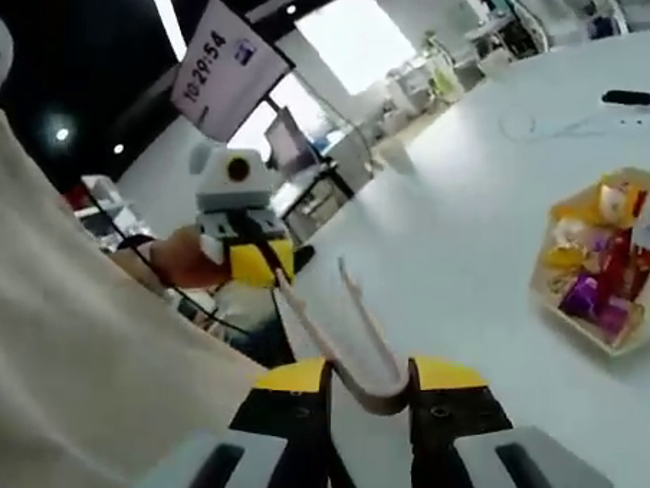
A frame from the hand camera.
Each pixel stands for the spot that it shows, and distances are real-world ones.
What's the spatial distance between the point at (x=611, y=264) and the point at (x=586, y=344)?
Answer: 8.4 cm
Depth reading at the point at (x=586, y=344)?
Answer: 19.8 cm
Where along the depth axis is the point at (x=355, y=97), counting from the camera?
Answer: 447.3 cm
How much depth separates the point at (x=435, y=434) from the point at (x=611, y=264)?
Answer: 14.0 cm
Give the depth of the point at (x=380, y=308) relative to the camera.
Answer: 52.9 cm
